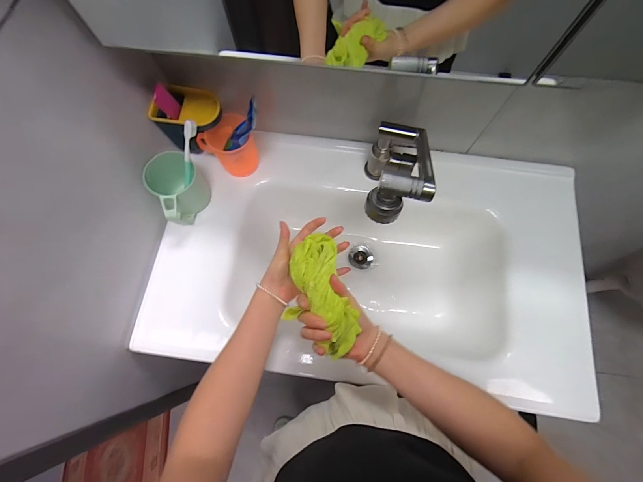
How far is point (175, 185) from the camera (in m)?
0.502
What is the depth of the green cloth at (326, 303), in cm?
39.1
